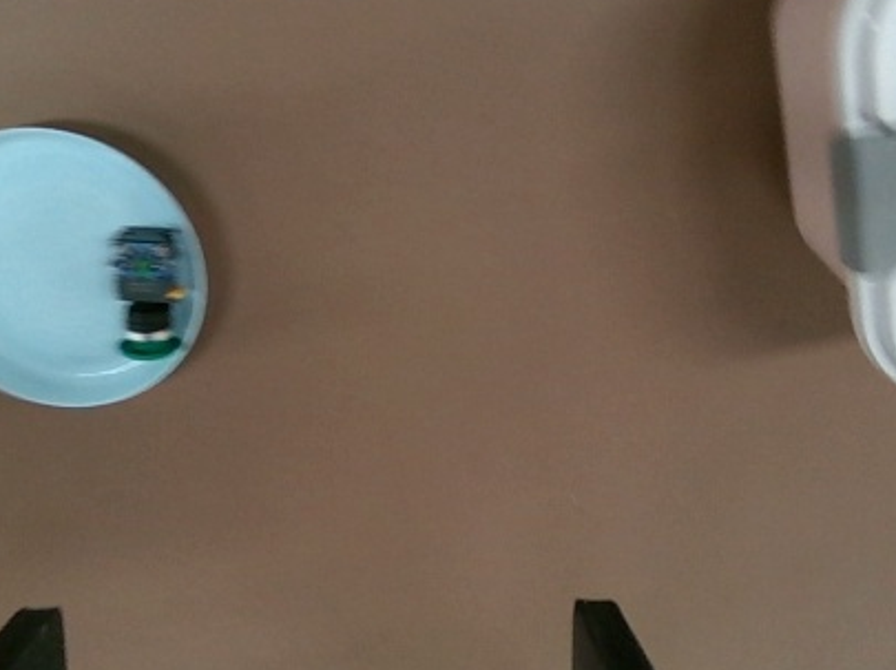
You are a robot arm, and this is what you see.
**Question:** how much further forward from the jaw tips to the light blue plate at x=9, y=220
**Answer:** 375 millimeters

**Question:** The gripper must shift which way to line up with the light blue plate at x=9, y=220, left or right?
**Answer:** Left

